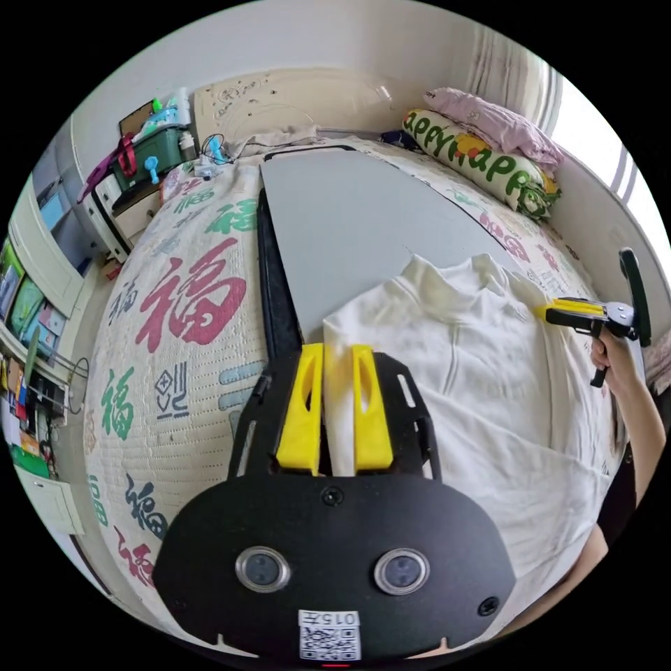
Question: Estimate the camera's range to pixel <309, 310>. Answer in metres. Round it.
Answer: 0.27m

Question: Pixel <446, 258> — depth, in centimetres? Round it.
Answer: 33cm

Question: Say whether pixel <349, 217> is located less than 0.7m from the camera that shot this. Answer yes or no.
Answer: yes

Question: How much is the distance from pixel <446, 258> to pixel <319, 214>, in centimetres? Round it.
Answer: 29cm

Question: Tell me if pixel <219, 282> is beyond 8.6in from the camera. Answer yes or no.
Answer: yes

